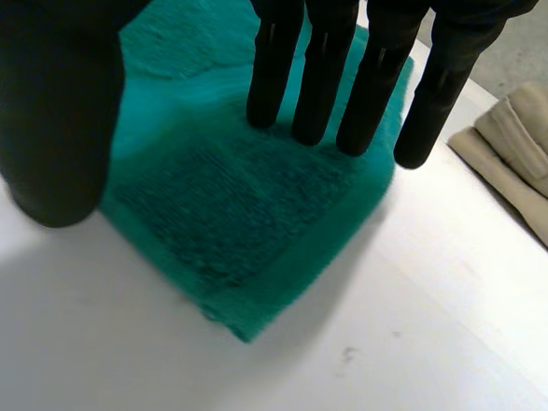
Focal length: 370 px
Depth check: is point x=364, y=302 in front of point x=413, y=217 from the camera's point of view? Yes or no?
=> Yes
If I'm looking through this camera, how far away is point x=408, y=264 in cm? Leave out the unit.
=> 15.4
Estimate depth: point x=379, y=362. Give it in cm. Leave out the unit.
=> 11.3
